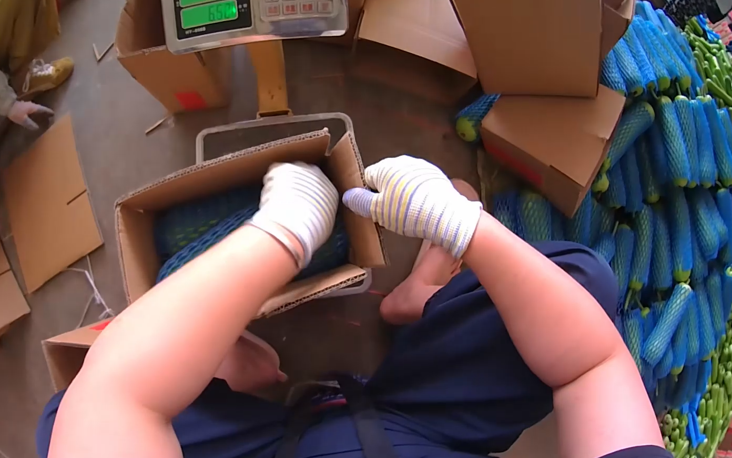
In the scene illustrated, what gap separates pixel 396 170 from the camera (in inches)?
11.46

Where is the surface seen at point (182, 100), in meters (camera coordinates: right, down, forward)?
(-0.367, -0.272, 0.549)

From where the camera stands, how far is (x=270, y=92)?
56.8 cm

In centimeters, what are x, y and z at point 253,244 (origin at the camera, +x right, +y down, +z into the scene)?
(-8.5, 1.2, 23.5)

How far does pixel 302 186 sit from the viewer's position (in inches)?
11.76

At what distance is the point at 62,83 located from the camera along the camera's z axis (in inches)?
20.06

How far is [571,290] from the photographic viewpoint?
223mm

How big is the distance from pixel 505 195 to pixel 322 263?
0.489 meters

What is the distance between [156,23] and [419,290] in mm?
586

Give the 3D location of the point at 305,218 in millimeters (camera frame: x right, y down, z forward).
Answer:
(-53, -10, 282)

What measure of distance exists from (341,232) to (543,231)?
0.462m

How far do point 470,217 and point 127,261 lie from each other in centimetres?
33.2

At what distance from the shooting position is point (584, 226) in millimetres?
643

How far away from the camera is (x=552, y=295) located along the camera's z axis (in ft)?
0.730

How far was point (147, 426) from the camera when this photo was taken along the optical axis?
12.3cm

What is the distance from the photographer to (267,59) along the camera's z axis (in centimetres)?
48.8

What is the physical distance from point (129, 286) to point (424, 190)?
0.987 feet
